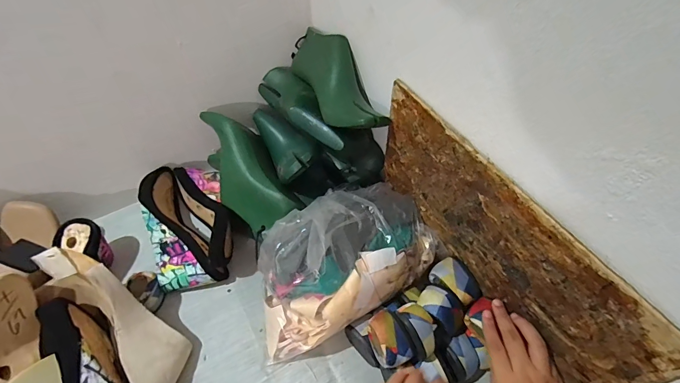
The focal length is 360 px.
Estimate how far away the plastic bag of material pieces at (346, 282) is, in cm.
50.6
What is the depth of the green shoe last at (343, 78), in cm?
52.6
